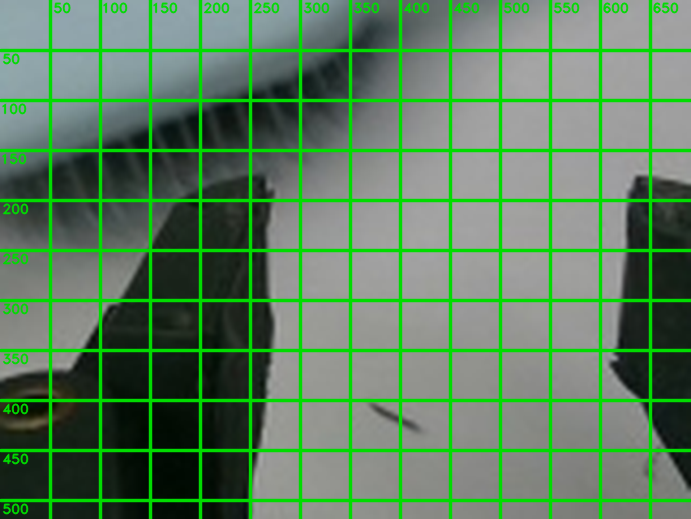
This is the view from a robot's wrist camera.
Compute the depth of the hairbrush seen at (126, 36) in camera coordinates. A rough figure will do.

Somewhere near 17 centimetres.

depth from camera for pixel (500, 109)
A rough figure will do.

That's 20 centimetres.

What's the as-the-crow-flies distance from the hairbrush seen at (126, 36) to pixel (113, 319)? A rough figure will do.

It's about 11 centimetres.

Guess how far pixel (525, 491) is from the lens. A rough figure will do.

I'd estimate 15 centimetres.

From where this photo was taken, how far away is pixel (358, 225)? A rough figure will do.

19 centimetres.

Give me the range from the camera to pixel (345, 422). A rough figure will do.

Estimated at 16 centimetres.

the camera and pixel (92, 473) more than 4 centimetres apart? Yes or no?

Yes

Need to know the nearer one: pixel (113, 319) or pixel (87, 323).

Pixel (113, 319) is closer to the camera.

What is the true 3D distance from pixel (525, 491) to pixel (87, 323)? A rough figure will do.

Approximately 9 centimetres.

